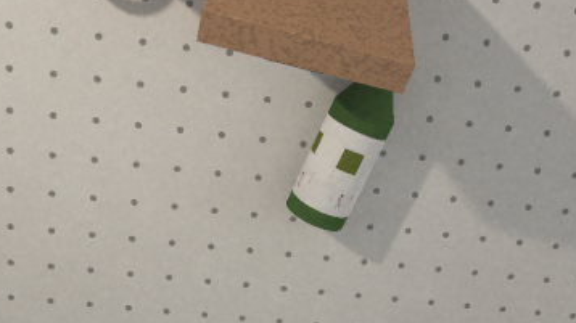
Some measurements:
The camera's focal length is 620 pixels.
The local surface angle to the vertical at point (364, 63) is 66°.
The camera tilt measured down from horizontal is 72°.
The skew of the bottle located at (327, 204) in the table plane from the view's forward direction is 26°.
